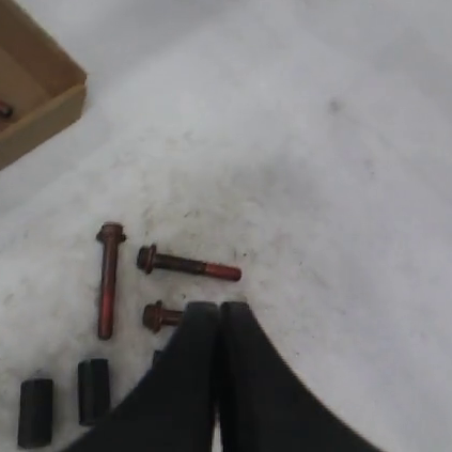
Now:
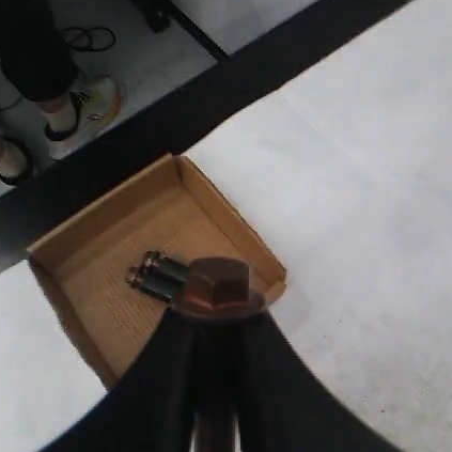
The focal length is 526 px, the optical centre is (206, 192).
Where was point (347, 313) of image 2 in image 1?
[150, 131]
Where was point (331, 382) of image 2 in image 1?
[135, 194]
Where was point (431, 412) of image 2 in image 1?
[233, 214]
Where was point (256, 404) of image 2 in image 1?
on the gripper
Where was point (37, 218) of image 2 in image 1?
out of view
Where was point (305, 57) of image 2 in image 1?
out of view
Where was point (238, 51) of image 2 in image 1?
out of view
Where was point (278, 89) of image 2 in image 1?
out of view
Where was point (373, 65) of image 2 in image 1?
out of view
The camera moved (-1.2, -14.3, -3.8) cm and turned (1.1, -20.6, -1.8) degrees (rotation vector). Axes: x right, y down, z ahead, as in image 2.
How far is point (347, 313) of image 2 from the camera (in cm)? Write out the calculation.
Same point in image 1: (150, 131)
Lens distortion: small
Without the rotation = (150, 131) rotated by (-1.1, 20.6, 1.8) degrees = (344, 141)
Shift in y = 141 - 313 = -172 px
Pixels from centre = 141 - 192 = -51 px
Depth = (focal length * move down - pixels from centre * move ahead) / shift = (526 * (-14.3) - (-51) * (-3.8)) / (-172) = (-7521.8 - 193.8) / (-172) = -7715.6 / (-172) = 44.9 cm
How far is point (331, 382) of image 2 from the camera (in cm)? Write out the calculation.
Same point in image 1: (135, 194)
Lens distortion: small
Without the rotation = (135, 194) rotated by (-1.1, 20.6, 1.8) degrees = (326, 205)
Shift in y = 205 - 382 = -177 px
Pixels from centre = 205 - 192 = 13 px
Depth = (focal length * move down - pixels from centre * move ahead) / shift = (526 * (-14.3) - 13 * (-3.8)) / (-177) = (-7521.8 - (-49.4)) / (-177) = -7472.4 / (-177) = 42.2 cm
